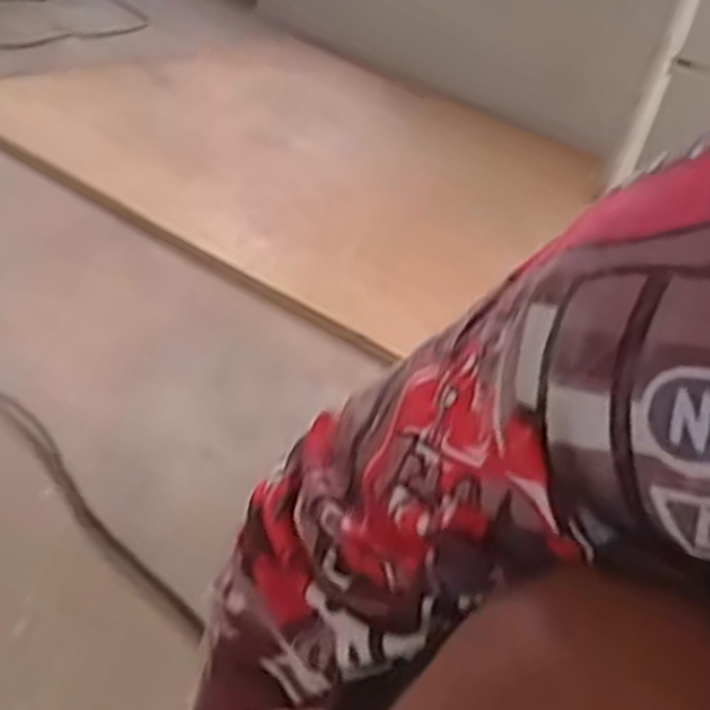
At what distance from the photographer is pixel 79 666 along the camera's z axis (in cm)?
68.5

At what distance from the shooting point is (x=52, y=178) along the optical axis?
1.27 m

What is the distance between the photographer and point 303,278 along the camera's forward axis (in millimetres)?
1106

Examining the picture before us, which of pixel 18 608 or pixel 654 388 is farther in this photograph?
pixel 18 608

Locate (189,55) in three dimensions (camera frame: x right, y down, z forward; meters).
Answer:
(-0.333, -0.600, 1.722)

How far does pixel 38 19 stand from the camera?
179.8 centimetres

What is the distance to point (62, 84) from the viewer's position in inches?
60.80

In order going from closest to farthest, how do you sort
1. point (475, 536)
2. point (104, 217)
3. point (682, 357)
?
point (682, 357) → point (475, 536) → point (104, 217)

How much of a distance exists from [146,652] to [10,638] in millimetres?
102

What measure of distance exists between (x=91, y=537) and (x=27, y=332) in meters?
0.32

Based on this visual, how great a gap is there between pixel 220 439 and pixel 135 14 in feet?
4.55

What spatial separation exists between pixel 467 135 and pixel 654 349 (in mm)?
1442

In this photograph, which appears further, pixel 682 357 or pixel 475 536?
pixel 475 536

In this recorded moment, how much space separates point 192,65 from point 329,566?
155.8 centimetres

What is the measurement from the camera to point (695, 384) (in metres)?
0.16

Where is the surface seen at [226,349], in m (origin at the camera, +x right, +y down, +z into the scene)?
(-0.145, -0.010, 1.023)

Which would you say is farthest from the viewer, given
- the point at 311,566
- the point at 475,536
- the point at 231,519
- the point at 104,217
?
the point at 104,217

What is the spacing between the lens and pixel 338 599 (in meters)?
0.27

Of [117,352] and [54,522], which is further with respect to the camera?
[117,352]

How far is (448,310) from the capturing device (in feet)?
3.63

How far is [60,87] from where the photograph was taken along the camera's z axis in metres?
1.53

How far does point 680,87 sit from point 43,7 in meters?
1.32

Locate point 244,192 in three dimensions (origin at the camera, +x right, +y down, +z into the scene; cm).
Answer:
(-16.0, -23.7, 126.8)
